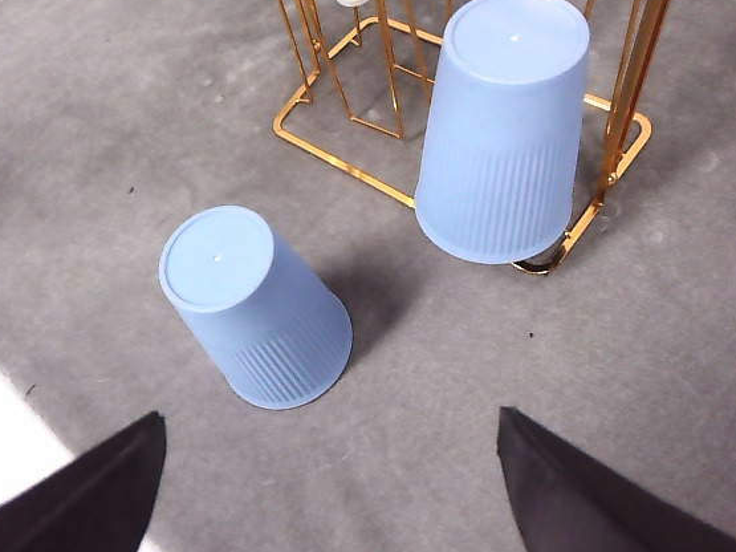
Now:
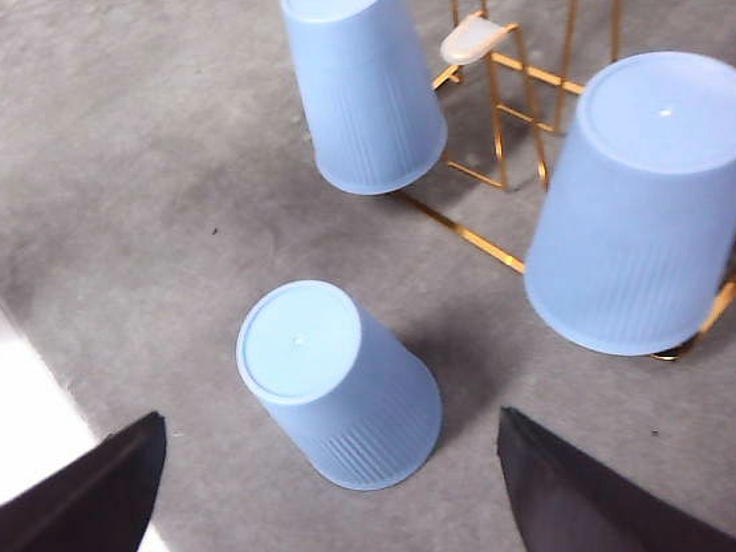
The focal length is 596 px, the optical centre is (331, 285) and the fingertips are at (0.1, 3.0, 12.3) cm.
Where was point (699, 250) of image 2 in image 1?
[551, 154]
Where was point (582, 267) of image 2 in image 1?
[459, 178]
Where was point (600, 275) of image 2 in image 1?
[473, 184]
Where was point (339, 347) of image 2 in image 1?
[254, 259]
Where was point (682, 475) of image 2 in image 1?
[554, 366]
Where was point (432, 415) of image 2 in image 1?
[344, 336]
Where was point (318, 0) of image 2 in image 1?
out of view
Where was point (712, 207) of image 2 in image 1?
[557, 112]
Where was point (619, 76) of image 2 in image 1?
[477, 10]
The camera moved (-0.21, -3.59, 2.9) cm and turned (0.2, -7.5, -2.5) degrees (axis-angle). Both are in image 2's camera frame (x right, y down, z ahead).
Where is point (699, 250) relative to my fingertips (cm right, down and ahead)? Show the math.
In image 1: (551, 154)
Lens distortion: small
With the camera's turn undone = (551, 154) rotated by (-0.2, 7.5, 2.5) degrees = (650, 160)
Parallax in y = 160 - 250 = -90 px
Pixels from centre = 160 - 285 = -125 px
Depth = (focal length · move down - pixels from centre · move ahead) / parallax = (596 · (-3.59) - (-125) · 2.9) / (-90) = (-2139.64 - (-362.5)) / (-90) = -1777.14 / (-90) = 19.7 cm
Right of the camera = (x - centre x) · depth / focal length = (699 - 331) · 19.7 / 596 = 12.2 cm
Down from the camera = (y - centre y) · depth / focal length = (250 - 285) · 19.7 / 596 = -1.2 cm
Offset = (right, down, depth) - fingertips = (12.2, -1.2, 19.7) - (0.1, 3.0, 12.3) = (12.1, -4.2, 7.4) cm
Between the fingers? no
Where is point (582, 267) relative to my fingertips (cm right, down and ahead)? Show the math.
In image 1: (459, 178)
Lens distortion: small
With the camera's turn undone = (459, 178) rotated by (-0.2, 7.5, 2.5) degrees = (548, 184)
Parallax in y = 184 - 267 = -83 px
Pixels from centre = 184 - 285 = -101 px
Depth = (focal length · move down - pixels from centre · move ahead) / parallax = (596 · (-3.59) - (-101) · 2.9) / (-83) = (-2139.64 - (-292.9)) / (-83) = -1846.74 / (-83) = 22.2 cm
Right of the camera = (x - centre x) · depth / focal length = (582 - 331) · 22.2 / 596 = 9.3 cm
Down from the camera = (y - centre y) · depth / focal length = (267 - 285) · 22.2 / 596 = -0.7 cm
Offset = (right, down, depth) - fingertips = (9.3, -0.7, 22.2) - (0.1, 3.0, 12.3) = (9.2, -3.7, 9.9) cm
Between the fingers? no
